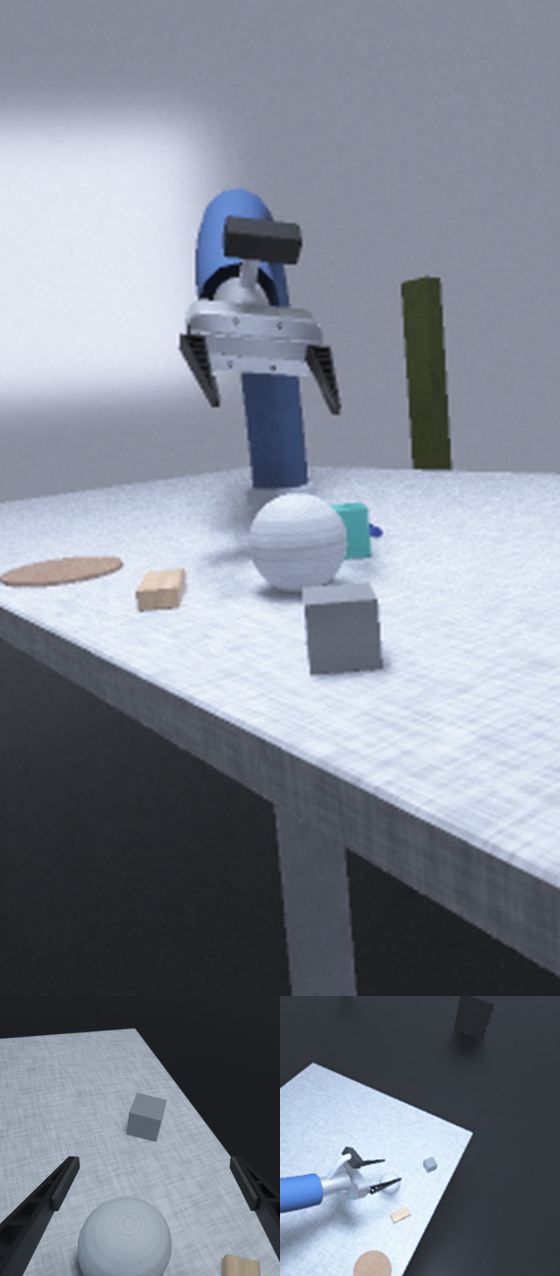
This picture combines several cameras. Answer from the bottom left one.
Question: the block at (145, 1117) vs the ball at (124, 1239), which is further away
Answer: block

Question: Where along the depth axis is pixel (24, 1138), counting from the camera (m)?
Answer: 0.306

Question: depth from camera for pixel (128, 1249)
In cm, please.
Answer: 17.7

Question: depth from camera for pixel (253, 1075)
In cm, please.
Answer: 186.7

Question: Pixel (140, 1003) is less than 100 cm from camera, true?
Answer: No

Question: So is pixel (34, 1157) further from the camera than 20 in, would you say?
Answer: No

